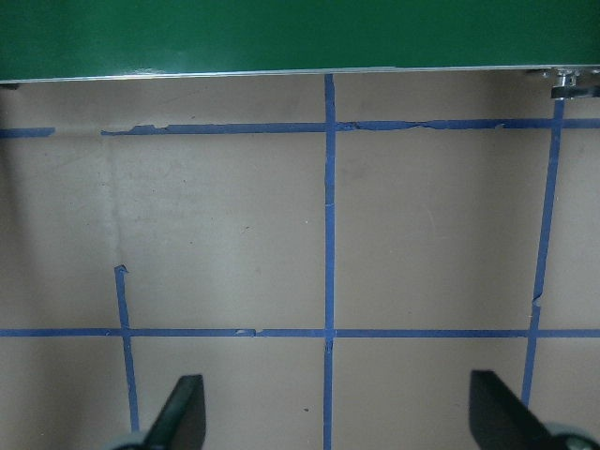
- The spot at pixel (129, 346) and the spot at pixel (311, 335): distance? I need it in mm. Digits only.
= 224
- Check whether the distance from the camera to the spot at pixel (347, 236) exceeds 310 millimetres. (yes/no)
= yes
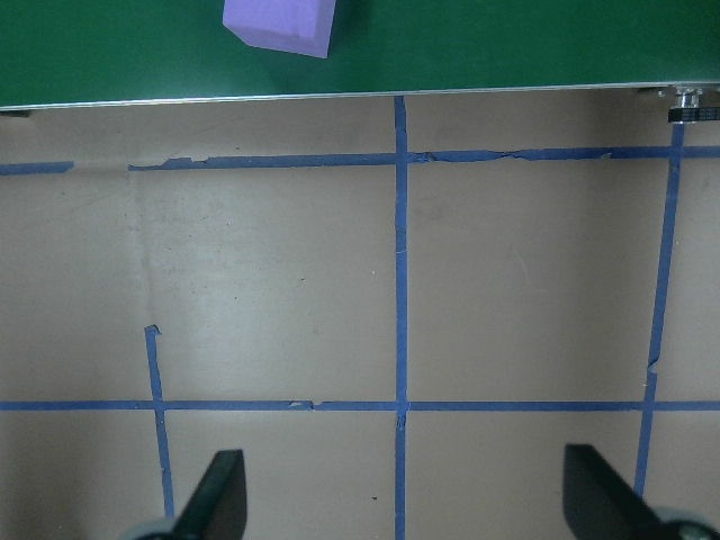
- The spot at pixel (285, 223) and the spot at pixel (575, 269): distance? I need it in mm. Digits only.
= 272
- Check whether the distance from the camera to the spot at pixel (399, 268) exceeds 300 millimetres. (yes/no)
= yes
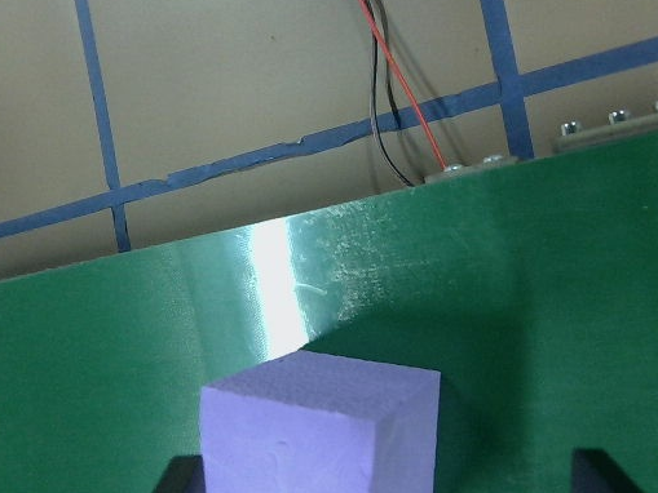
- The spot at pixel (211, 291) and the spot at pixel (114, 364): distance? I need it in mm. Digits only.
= 66
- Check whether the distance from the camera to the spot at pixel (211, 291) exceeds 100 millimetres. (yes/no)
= yes
